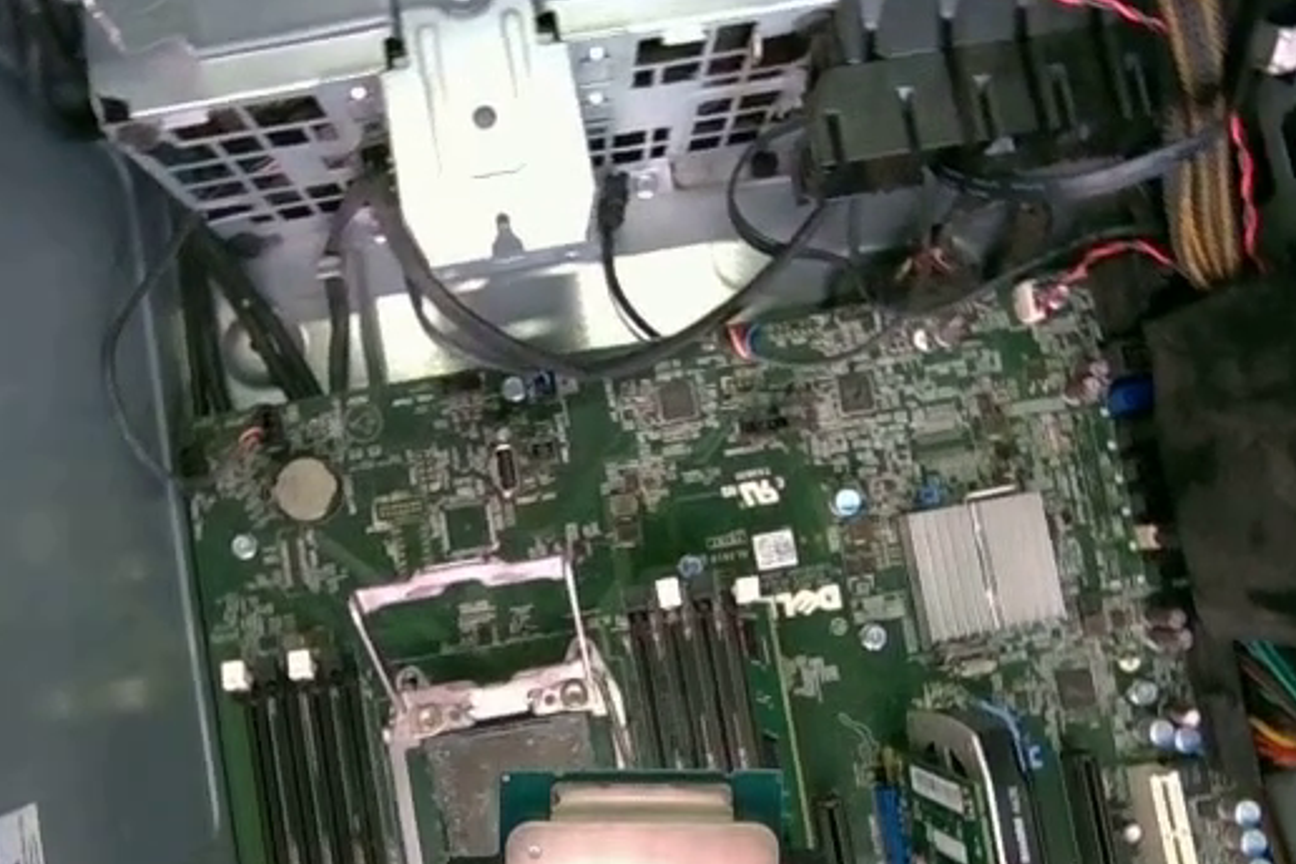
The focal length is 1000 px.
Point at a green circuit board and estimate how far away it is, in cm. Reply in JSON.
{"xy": [744, 606], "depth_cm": 30.8}
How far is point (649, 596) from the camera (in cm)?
30.9
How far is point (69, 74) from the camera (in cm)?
25.8
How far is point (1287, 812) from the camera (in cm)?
30.8
